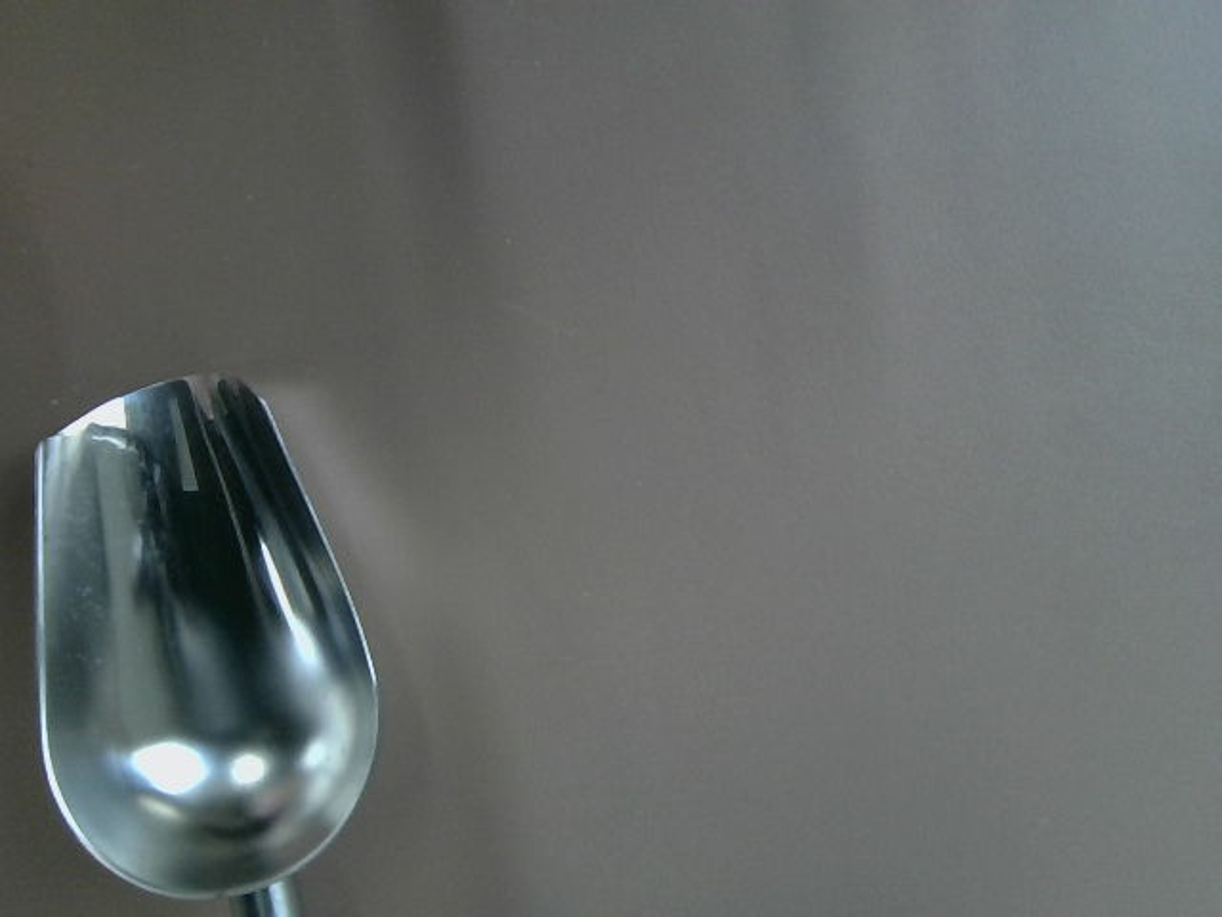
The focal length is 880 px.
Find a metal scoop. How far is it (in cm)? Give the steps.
Location: (193, 669)
Edge pixels: (36, 655), (357, 621)
Apparent size = sqrt((357 - 36)^2 + (655 - 621)^2) = 323 px
True size: about 9.3 cm
Depth = focal length * true size / apparent size = 880 * 9.3 / 323 = 25.3 cm
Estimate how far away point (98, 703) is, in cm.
25.6
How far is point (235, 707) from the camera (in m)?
0.262
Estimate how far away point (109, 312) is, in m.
0.274
